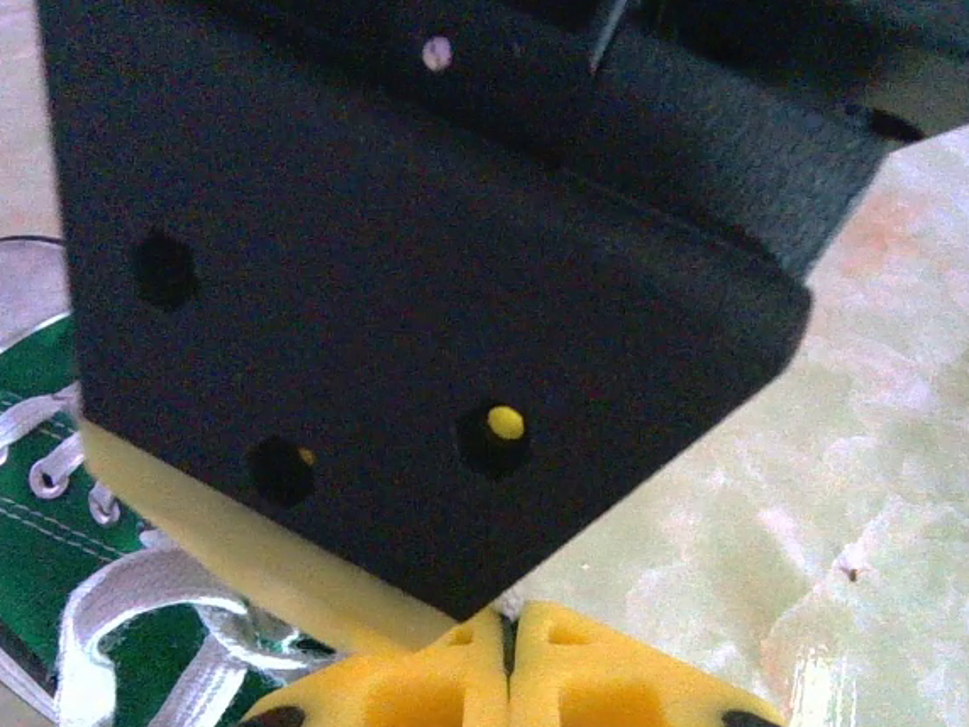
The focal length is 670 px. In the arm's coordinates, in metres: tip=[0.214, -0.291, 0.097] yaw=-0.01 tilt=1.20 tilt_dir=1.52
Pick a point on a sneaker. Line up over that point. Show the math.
Sneaker: pixel (12, 492)
Where the gripper would land: (510, 597)
Error right in the image ≈ -0.111 m
Error up in the image ≈ 0.039 m
Image right, in the arm's axes = (cos(yaw), sin(yaw)) = (cos(-0.01), sin(-0.01)) = (1.000, -0.010)
Image up, in the arm's axes = (-sin(yaw), cos(yaw)) = (0.010, 1.000)
Move = error right × image right + error up × image up = -0.111 × (1.000, -0.010) + 0.039 × (0.010, 1.000) = (-0.111, 0.040) m
Goal = tip + move = (0.214, -0.291) + (-0.111, 0.040) = (0.103, -0.251) m
Length of the move = √((-0.111)² + 0.040²) = 0.118 m
Lined up before moving (within 0.02 m)? 0.118 ≥ 0.02, so no
